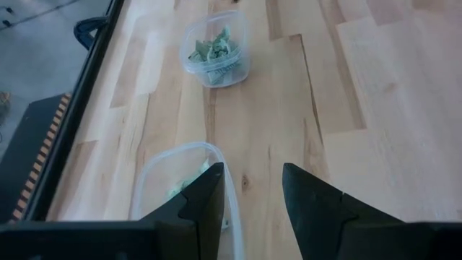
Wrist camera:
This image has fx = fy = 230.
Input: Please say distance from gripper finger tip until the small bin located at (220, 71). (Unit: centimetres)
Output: 20.9cm
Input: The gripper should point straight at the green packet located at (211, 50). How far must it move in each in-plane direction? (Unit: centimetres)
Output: Left 3.8cm, up 5.2cm
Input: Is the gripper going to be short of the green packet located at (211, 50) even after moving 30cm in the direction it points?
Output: No
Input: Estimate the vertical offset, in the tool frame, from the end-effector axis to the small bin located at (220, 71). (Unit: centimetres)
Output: Up 2.6cm
